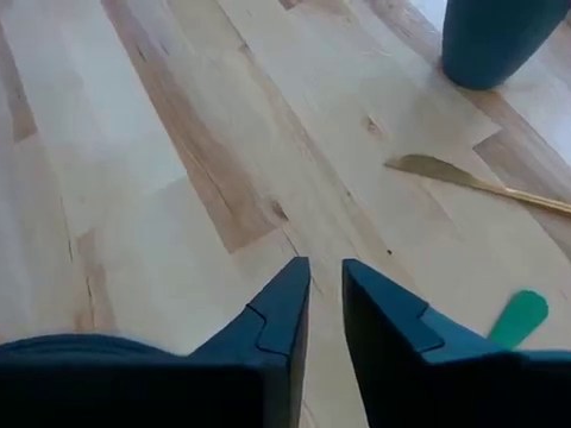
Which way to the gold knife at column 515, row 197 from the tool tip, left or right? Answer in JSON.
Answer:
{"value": "right"}
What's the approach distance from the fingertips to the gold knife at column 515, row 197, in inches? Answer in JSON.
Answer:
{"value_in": 5.9}
